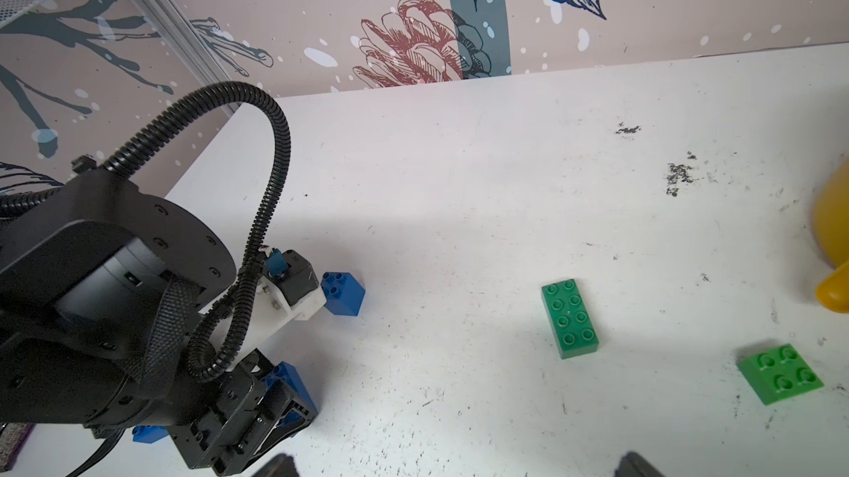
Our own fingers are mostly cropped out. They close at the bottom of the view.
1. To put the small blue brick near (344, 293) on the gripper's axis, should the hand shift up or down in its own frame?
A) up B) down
B
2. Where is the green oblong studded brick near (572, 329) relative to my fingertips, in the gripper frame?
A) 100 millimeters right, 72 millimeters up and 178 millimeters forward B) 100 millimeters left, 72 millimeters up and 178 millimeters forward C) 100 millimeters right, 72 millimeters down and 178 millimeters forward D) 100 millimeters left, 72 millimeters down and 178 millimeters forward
C
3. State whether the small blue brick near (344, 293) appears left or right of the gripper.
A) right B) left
B
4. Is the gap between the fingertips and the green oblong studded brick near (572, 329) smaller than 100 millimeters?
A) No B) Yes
A
